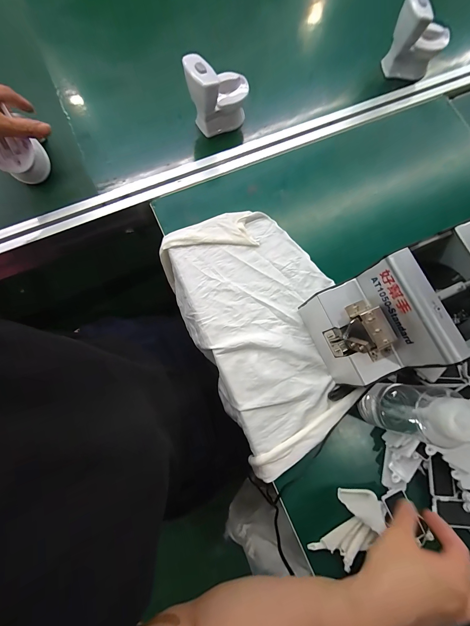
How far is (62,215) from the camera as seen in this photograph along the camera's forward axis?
40.6 cm

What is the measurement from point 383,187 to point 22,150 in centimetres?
70.8

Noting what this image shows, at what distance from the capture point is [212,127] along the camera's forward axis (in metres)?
0.457

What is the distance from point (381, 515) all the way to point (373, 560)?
85 millimetres

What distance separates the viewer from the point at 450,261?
0.988 ft

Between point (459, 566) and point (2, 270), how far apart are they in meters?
0.708

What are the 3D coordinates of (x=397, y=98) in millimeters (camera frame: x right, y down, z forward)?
(307, -405, 512)

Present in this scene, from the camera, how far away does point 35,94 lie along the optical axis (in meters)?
0.801

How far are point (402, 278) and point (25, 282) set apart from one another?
1095 mm

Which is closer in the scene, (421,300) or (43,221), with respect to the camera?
(421,300)

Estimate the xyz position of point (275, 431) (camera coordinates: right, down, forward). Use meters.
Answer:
(0.057, 0.169, 0.355)

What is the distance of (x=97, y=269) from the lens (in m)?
0.981

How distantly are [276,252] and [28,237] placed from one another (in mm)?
389

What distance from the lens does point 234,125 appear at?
0.471m

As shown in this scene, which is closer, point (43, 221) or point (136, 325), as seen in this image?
point (43, 221)

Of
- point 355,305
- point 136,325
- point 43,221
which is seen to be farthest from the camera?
point 136,325

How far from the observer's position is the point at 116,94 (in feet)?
2.674

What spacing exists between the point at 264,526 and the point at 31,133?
3.293 ft

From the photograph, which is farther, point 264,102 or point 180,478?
point 264,102

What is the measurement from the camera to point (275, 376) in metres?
0.371

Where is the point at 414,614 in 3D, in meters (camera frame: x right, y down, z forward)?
(0.157, 0.266, 0.219)

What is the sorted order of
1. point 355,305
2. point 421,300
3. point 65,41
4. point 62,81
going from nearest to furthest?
point 421,300 < point 355,305 < point 65,41 < point 62,81

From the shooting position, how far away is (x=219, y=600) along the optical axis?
0.282 metres
